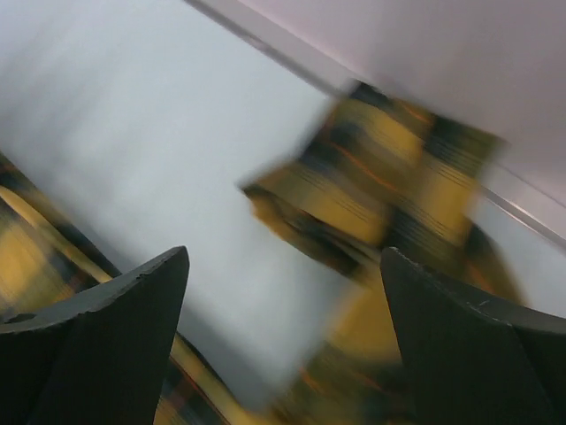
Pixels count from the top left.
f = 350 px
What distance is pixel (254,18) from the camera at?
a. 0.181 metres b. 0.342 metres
b
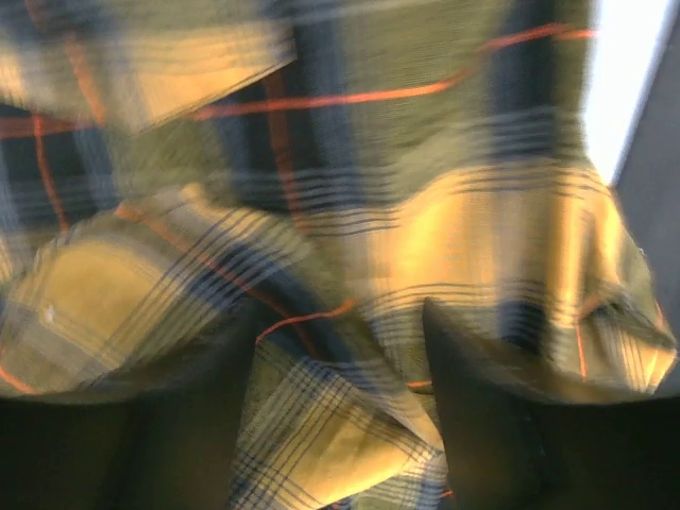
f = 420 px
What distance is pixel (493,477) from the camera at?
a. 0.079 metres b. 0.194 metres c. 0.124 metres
a
